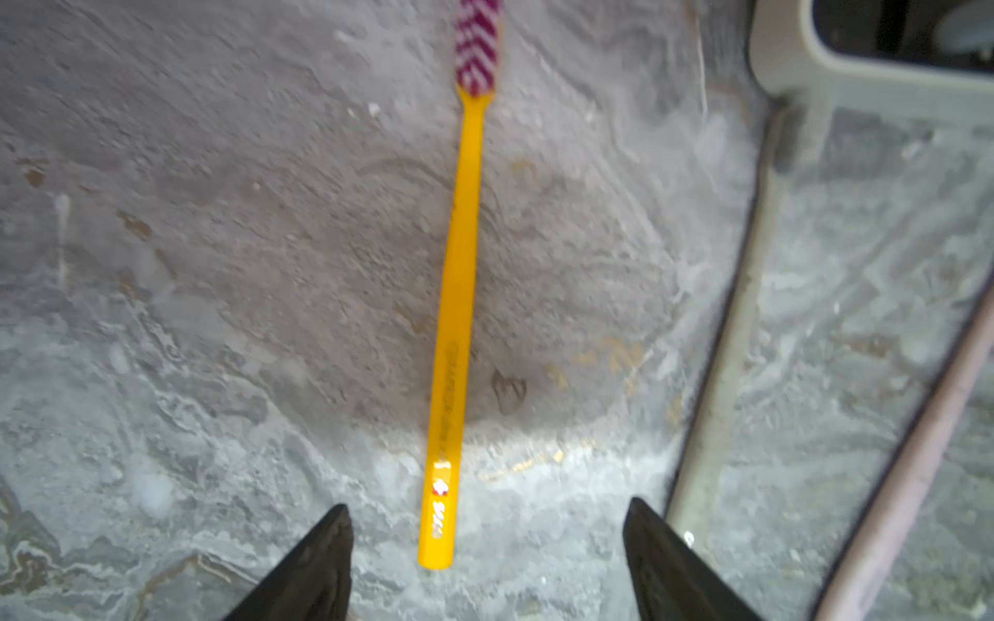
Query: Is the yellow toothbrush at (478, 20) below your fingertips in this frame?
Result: no
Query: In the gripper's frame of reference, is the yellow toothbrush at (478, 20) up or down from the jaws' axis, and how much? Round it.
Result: up by 5 inches
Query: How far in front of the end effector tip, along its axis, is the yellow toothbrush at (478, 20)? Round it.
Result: 3 inches
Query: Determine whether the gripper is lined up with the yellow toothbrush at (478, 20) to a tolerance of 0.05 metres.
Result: no
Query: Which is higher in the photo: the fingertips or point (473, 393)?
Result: point (473, 393)
